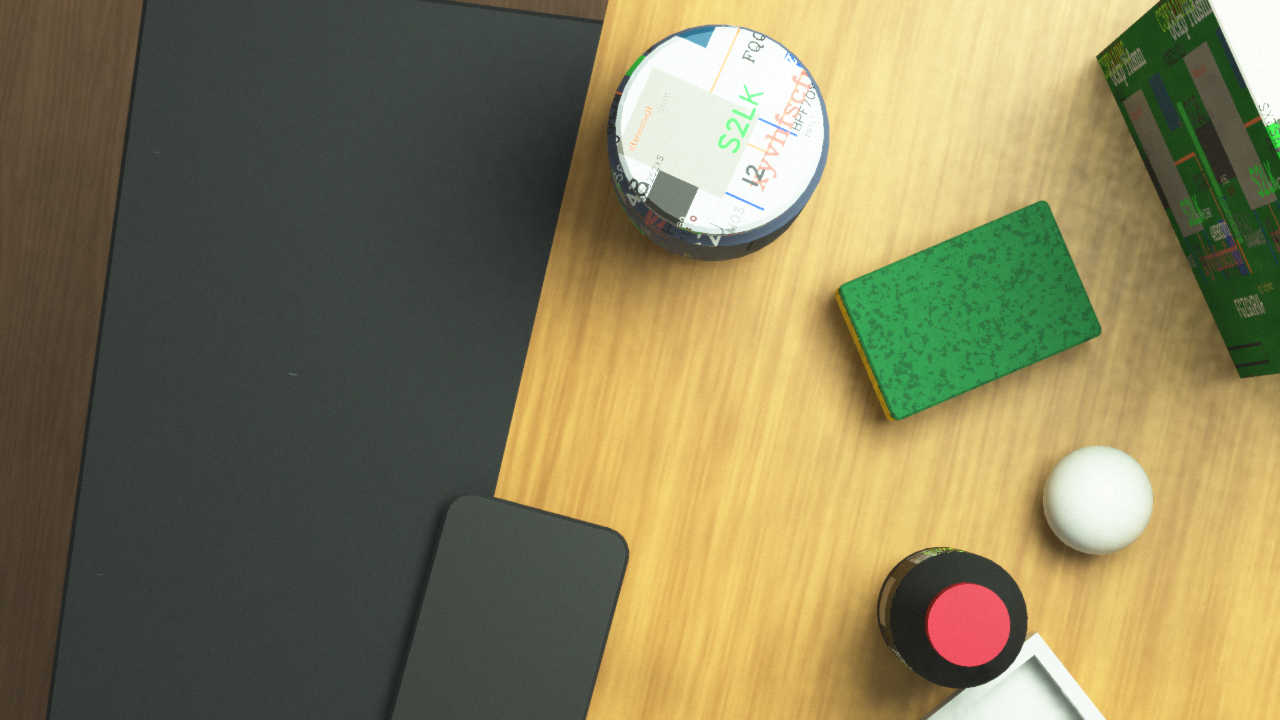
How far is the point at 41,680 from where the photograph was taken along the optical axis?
86.64 inches

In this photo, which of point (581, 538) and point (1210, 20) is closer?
point (1210, 20)

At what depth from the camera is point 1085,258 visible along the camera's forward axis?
1.292 meters

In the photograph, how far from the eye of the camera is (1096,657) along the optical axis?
128.7 centimetres

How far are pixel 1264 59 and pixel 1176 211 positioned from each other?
21.2 cm

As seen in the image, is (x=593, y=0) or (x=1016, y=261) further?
(x=593, y=0)

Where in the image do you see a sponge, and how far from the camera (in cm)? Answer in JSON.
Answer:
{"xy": [967, 311], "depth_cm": 125.8}

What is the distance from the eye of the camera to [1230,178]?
1.147 meters

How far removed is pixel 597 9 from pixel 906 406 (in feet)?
3.284

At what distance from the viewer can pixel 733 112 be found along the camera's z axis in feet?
3.858

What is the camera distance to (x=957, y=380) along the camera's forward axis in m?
1.257

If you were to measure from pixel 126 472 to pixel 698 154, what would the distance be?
0.280 meters

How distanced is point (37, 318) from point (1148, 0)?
1107 millimetres

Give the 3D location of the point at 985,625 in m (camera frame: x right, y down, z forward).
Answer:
(0.126, 0.097, 1.177)

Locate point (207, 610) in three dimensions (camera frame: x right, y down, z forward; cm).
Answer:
(-17.2, 10.0, 128.8)

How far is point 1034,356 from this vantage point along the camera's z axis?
1257 mm

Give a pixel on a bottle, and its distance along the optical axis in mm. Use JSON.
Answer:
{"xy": [952, 616], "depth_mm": 1178}

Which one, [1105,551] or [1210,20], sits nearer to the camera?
[1210,20]

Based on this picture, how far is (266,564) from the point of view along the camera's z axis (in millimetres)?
1288
